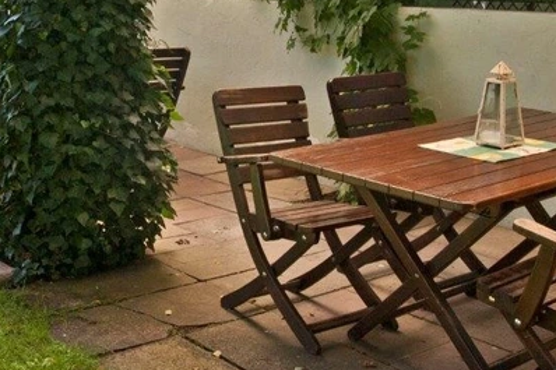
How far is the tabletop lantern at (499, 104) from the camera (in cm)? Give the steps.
Edge pixels: (504, 62), (491, 147)
True span ≈ 32.5 cm
Span in the image = √((504 - 491)² + (147 - 62)²) = 86 px
Focal length ≈ 940 px
Depth = focal length × true span / span in the image = 940 × 32.5 / 86 = 355.2 cm
